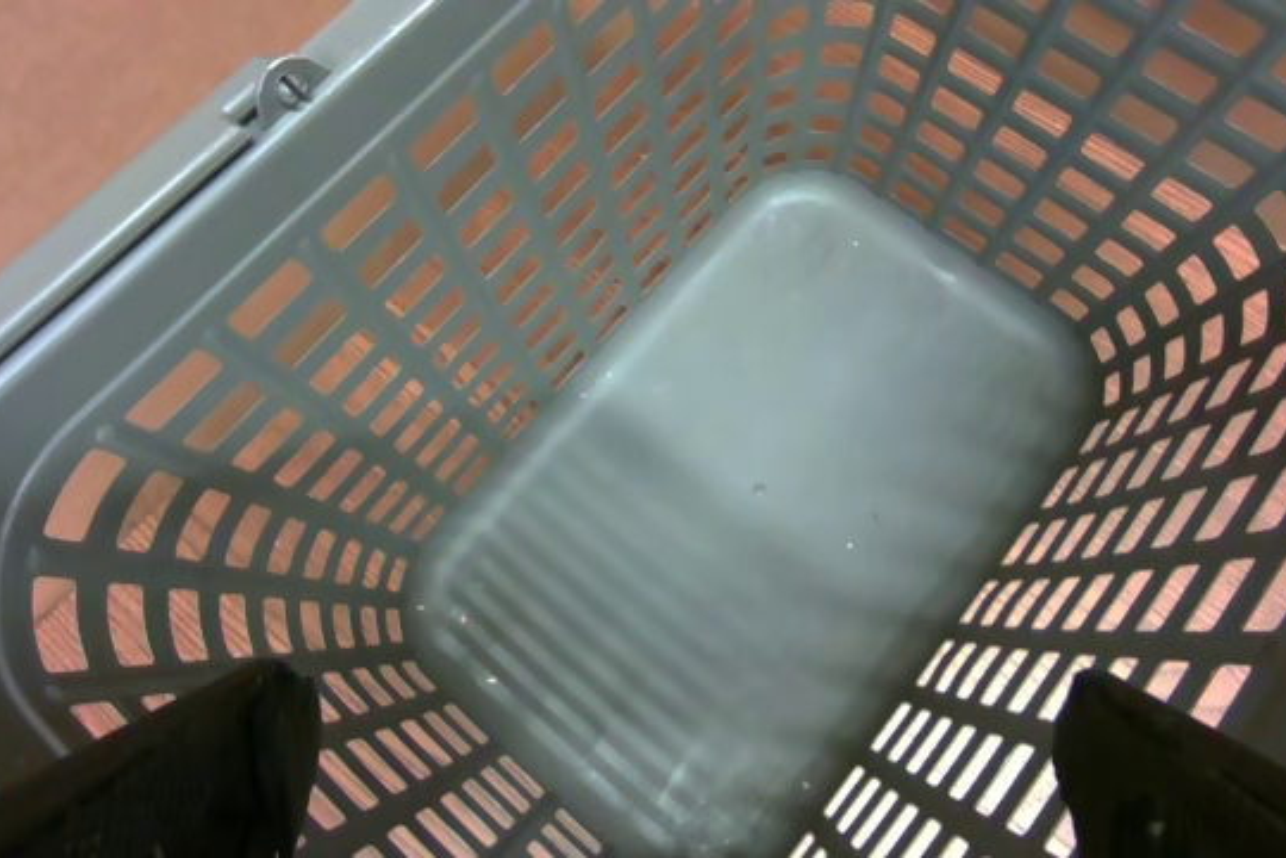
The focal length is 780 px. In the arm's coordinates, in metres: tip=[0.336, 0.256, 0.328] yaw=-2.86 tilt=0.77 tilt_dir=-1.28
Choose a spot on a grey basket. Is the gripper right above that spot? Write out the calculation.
Grey basket: at (267, 358)
Going straight down, the gripper lands at: (677, 685)
Error right in the image ≈ -0.112 m
Error up in the image ≈ 0.084 m
Image right, in the arm's axes = (cos(yaw), sin(yaw)) = (cos(-2.86), sin(-2.86)) = (-0.961, -0.278)
Image up, in the arm's axes = (-sin(yaw), cos(yaw)) = (0.278, -0.961)
Move = error right × image right + error up × image up = -0.112 × (-0.961, -0.278) + 0.084 × (0.278, -0.961) = (0.131, -0.050) m
New position = tip + move = (0.336, 0.256) + (0.131, -0.050) = (0.467, 0.206) m
Distance to move = √(0.131² + (-0.050)²) = 0.140 m
Lined up (within 0.02 m)? 0.140 ≥ 0.02, so no
